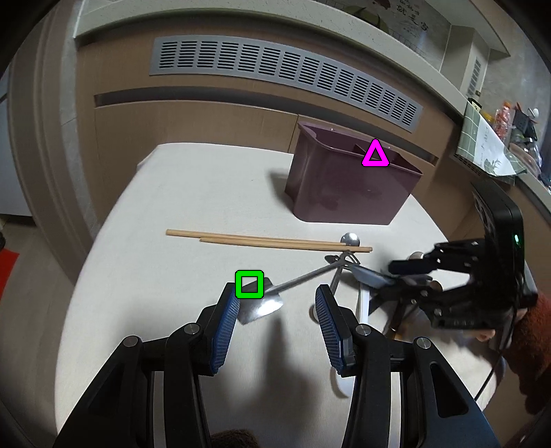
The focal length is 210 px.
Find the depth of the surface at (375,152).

Roughly 292 mm.

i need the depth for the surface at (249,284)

Roughly 183 mm.

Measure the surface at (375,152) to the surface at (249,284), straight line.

Roughly 272 mm.

